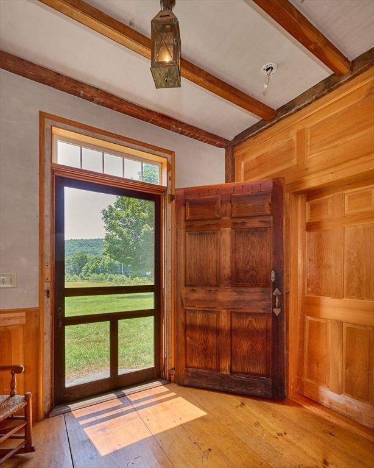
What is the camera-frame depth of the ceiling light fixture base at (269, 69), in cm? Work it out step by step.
Opposite edges: (261, 68), (277, 68)
Physical size across the view: about 13.2 cm
Apparent size = 277 - 261 = 16 px
Focal length: about 250 px
Depth = focal length * physical size / apparent size = 250 * 13.2 / 16 = 206.2 cm
